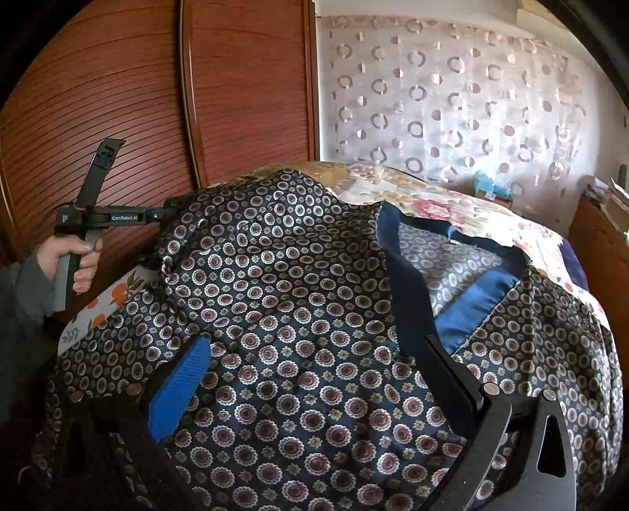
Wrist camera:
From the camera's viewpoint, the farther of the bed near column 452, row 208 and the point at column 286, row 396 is the bed near column 452, row 208.
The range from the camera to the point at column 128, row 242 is 64 cm.
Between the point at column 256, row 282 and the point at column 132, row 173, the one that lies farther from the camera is the point at column 132, row 173.
